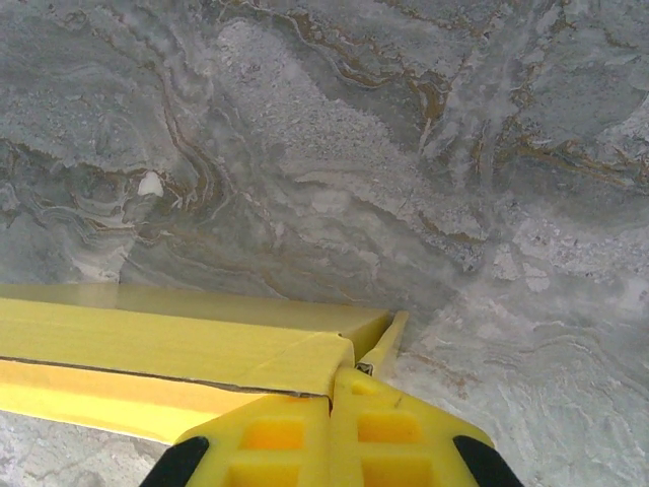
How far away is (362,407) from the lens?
74mm

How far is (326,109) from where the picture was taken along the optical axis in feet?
0.832

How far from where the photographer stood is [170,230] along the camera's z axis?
0.275 meters

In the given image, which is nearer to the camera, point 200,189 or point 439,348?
point 439,348

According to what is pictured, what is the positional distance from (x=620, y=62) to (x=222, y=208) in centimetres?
24.7

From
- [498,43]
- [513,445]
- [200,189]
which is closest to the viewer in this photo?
[513,445]

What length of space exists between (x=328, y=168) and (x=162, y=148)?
12.4cm

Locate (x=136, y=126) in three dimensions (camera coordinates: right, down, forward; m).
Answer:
(-0.140, -0.087, 0.290)

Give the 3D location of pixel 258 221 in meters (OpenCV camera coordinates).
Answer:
(-0.044, -0.015, 0.259)

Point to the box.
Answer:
[172, 345]

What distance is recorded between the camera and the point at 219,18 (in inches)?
11.03

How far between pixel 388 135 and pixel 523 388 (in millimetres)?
162

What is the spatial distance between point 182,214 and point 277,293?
8.9 centimetres

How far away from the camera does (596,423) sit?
0.201m

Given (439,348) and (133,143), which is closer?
(439,348)

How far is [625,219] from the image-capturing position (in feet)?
0.674

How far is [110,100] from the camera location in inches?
11.75

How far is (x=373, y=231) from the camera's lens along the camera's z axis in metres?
0.239
